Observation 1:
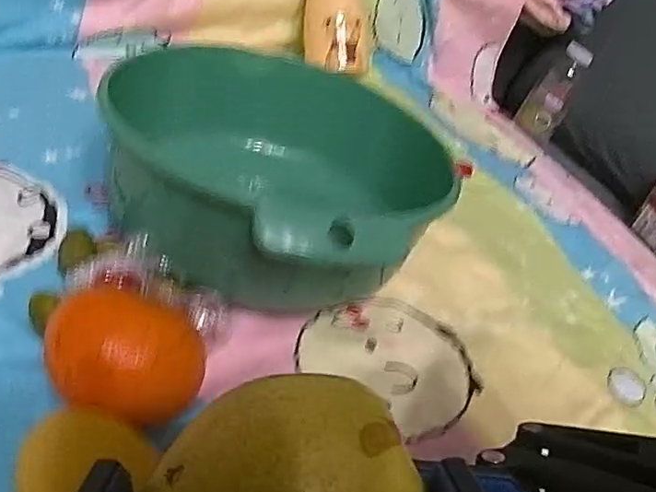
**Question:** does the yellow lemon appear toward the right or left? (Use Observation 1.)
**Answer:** left

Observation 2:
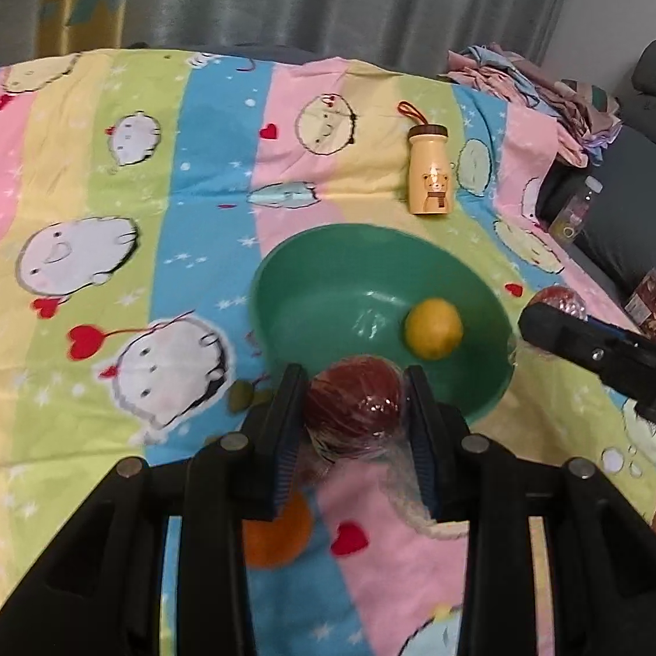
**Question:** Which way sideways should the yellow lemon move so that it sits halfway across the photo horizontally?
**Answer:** left

